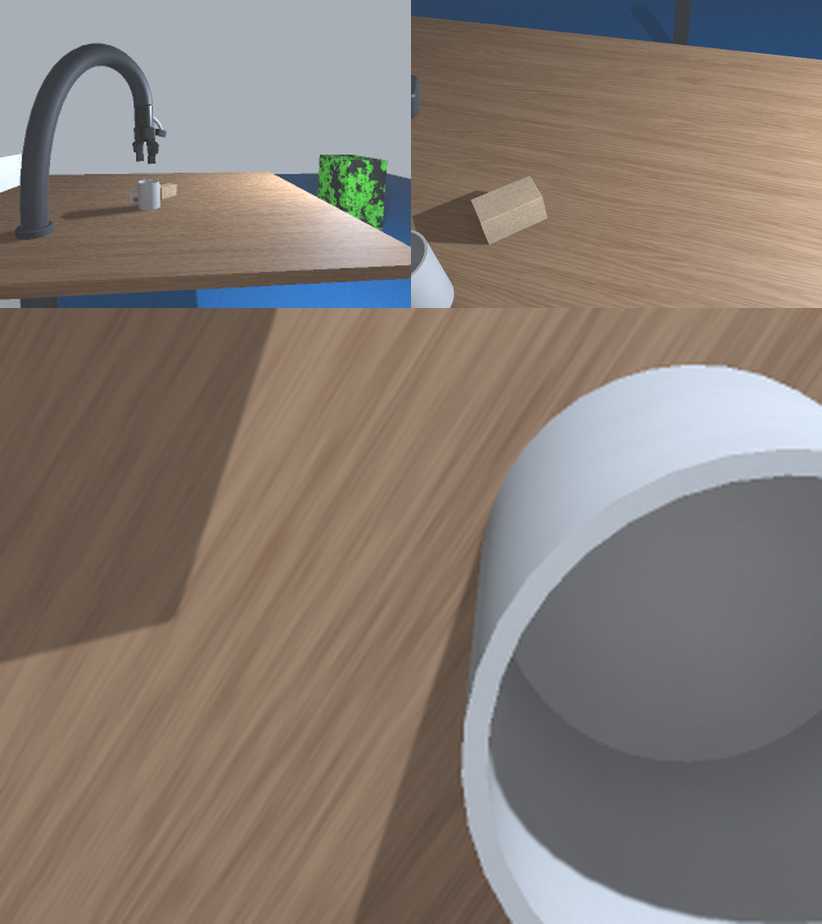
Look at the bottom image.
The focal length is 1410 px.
Is the spot at (551,713) at a shallower depth than the spot at (525,762)? Yes or no?
Answer:
No.
Is the spot at (551,542) at a shallower depth than the spot at (706,520)? Yes or no?
Answer:
Yes.
In this picture, how far from the camera is the mug at (766,718)? Reply in plain English.
Answer:
I'd say 255 millimetres.
